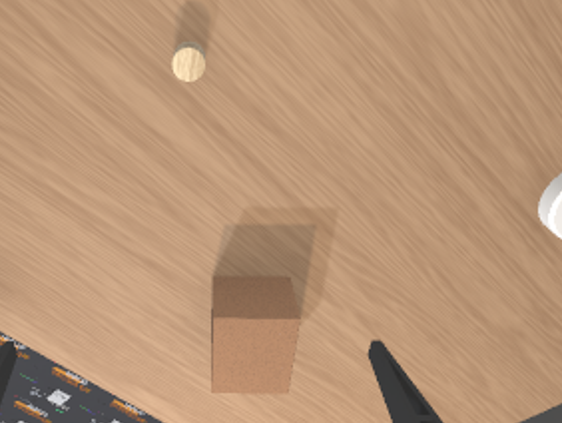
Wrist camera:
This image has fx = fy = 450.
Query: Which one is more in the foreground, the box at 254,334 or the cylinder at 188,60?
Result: The cylinder.
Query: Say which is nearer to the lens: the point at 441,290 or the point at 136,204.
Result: The point at 136,204.
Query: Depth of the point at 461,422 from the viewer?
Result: 73.0 centimetres.
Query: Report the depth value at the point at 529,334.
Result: 64.1 centimetres.
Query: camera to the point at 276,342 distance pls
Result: 49.8 centimetres.
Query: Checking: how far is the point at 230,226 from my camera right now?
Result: 49.2 centimetres.
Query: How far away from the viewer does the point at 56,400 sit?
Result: 174.5 centimetres.
